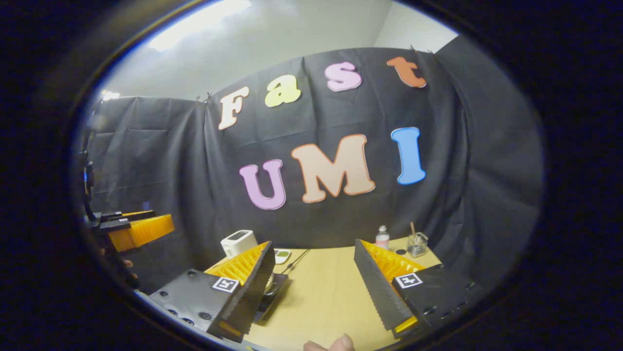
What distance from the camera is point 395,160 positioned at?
64.7cm

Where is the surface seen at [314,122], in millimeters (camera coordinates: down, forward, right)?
(-313, 713, 12)

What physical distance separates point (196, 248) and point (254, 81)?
130.5 cm

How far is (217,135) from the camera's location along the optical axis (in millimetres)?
760

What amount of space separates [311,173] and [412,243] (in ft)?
1.987

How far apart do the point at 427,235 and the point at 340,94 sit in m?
0.973

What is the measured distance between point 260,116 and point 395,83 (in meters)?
0.763

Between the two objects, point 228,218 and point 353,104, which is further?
point 228,218

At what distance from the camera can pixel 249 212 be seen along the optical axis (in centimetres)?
83.1

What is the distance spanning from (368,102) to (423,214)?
699 mm

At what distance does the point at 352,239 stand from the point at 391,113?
745 mm

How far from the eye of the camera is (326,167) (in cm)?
72.4

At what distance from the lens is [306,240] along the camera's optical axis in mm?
809

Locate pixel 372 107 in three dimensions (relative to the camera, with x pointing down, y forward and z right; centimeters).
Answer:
(-39.3, 63.4, 28.7)

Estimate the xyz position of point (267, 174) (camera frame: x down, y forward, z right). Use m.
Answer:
(-0.030, 0.801, -0.235)

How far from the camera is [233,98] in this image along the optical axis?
76.4 cm

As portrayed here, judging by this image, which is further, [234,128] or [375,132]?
[234,128]

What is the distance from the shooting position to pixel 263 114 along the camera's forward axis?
0.761 metres

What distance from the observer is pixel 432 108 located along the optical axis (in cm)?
54.4

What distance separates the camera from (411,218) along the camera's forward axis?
25.93 inches
